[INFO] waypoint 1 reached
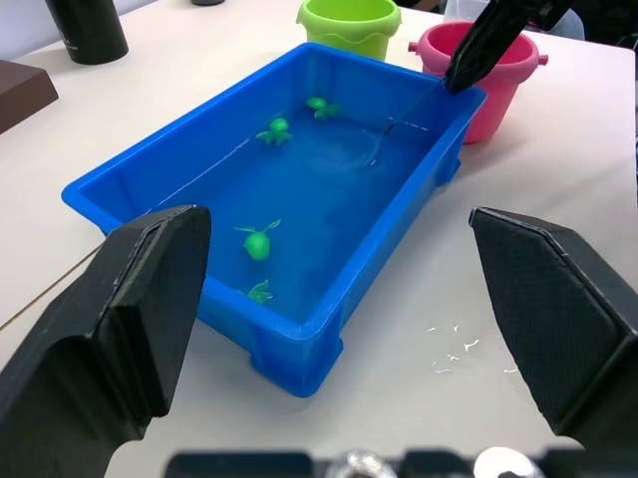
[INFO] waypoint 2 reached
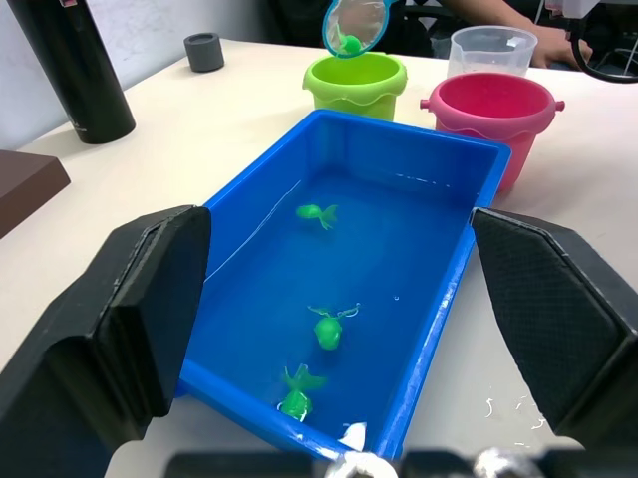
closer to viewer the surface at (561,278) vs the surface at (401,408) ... surface at (561,278)
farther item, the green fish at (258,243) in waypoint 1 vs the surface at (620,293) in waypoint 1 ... green fish at (258,243) in waypoint 1
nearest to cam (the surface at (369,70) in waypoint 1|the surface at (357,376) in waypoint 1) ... surface at (357,376) in waypoint 1
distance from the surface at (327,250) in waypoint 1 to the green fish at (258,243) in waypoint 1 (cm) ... 4.9
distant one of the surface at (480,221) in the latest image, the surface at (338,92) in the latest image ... surface at (338,92) in the latest image
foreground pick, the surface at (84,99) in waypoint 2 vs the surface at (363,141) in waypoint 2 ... surface at (363,141) in waypoint 2
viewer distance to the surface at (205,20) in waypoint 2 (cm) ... 78.5
